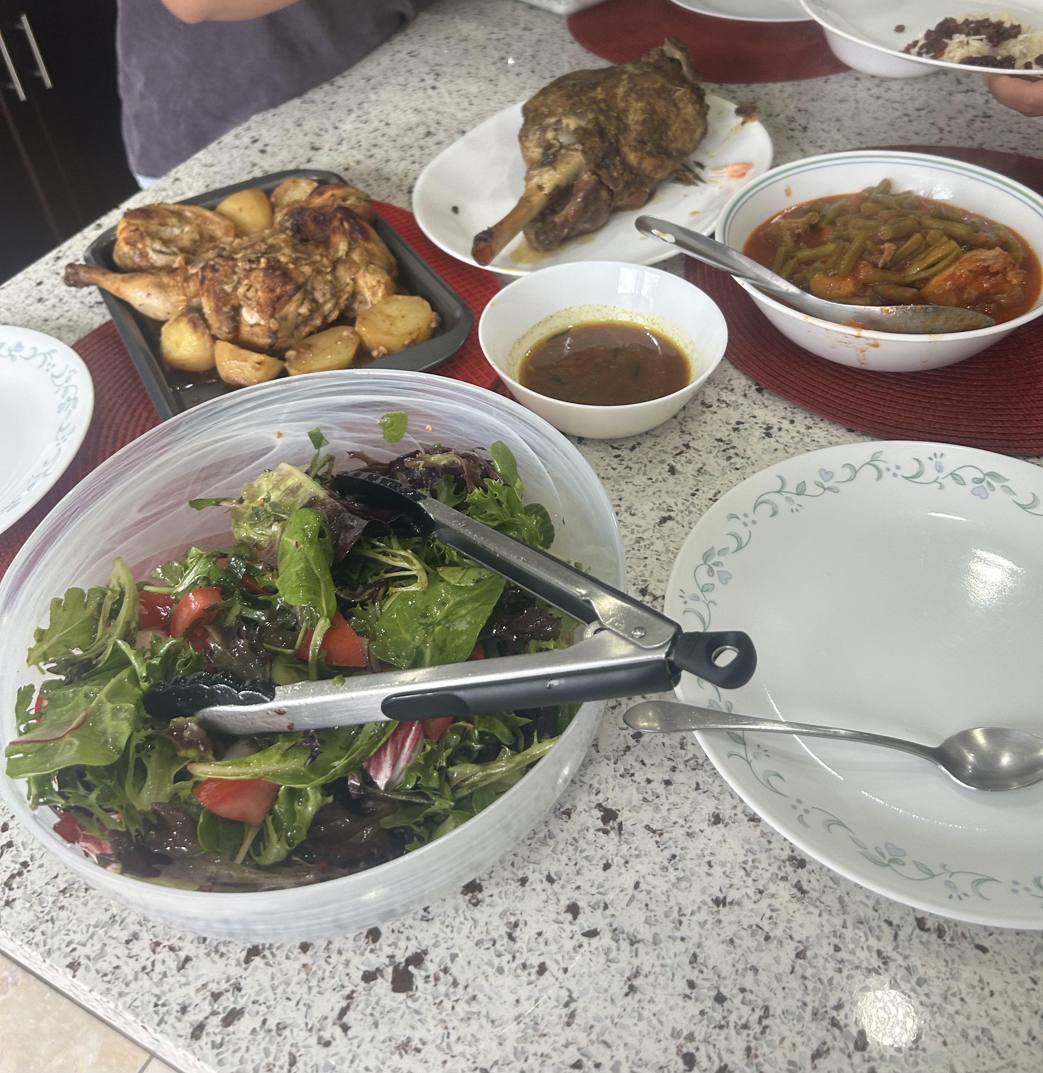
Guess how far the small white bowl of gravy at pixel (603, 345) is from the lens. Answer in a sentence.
The camera's distance to the small white bowl of gravy at pixel (603, 345) comes out to 0.75 metres.
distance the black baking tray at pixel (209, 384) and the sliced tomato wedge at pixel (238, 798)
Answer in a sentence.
From the black baking tray at pixel (209, 384) to the sliced tomato wedge at pixel (238, 798) it is 0.33 metres.
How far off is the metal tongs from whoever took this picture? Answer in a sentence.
Seen from the camera, the metal tongs lie at a depth of 0.48 metres.
